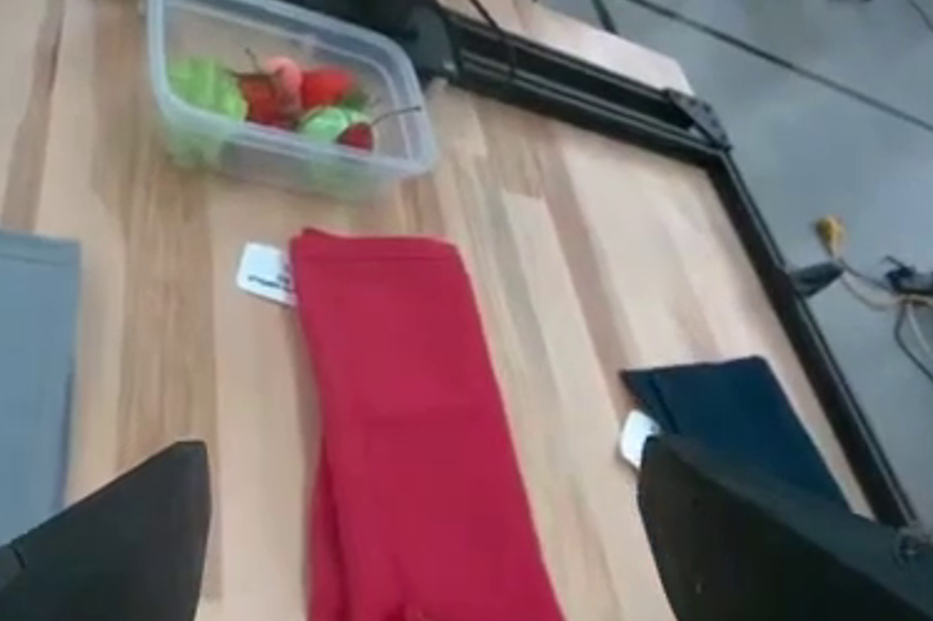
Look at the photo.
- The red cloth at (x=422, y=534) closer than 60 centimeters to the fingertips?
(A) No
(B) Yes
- B
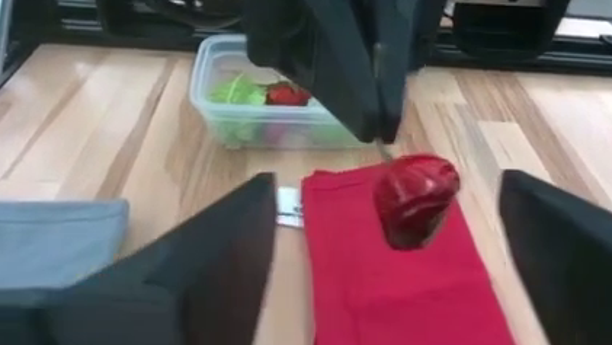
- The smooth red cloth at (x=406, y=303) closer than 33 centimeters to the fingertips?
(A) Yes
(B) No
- A
